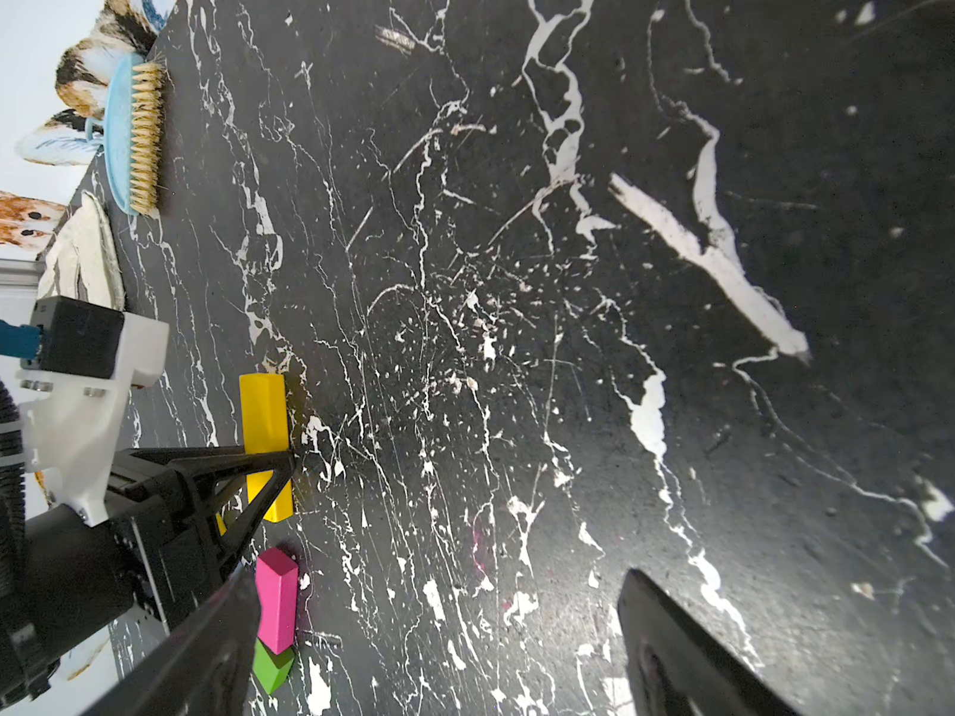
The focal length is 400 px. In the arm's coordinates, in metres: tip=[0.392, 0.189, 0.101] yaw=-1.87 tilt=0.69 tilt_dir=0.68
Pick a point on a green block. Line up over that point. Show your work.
Green block: at (273, 667)
Where the gripper would land: (563, 475)
Offset right in the image ~ -0.195 m
Offset up in the image ~ -0.168 m
Image right, in the arm's axes = (cos(yaw), sin(yaw)) = (cos(-1.87), sin(-1.87)) = (-0.295, -0.956)
Image up, in the arm's axes = (-sin(yaw), cos(yaw)) = (0.956, -0.295)
Move = offset right * image right + offset up * image up = -0.195 * (-0.295, -0.956) + (-0.168) * (0.956, -0.295) = (-0.103, 0.236) m
Target = tip + move = (0.392, 0.189) + (-0.103, 0.236) = (0.289, 0.425) m
Distance to move = sqrt((-0.103)**2 + 0.236**2) = 0.257 m
Lined up already (within 0.02 m)? 0.257 >= 0.02, so no
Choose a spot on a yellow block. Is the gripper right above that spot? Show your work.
Yellow block: at (261, 386)
Where the gripper would land: (563, 475)
Offset right in the image ~ -0.188 m
Offset up in the image ~ 0.019 m
Image right, in the arm's axes = (cos(yaw), sin(yaw)) = (cos(-1.87), sin(-1.87)) = (-0.295, -0.956)
Image up, in the arm's axes = (-sin(yaw), cos(yaw)) = (0.956, -0.295)
Move = offset right * image right + offset up * image up = -0.188 * (-0.295, -0.956) + 0.019 * (0.956, -0.295) = (0.074, 0.174) m
Target = tip + move = (0.392, 0.189) + (0.074, 0.174) = (0.466, 0.363) m
Distance to move = sqrt(0.074**2 + 0.174**2) = 0.189 m
Lined up (within 0.02 m)? 0.189 >= 0.02, so no
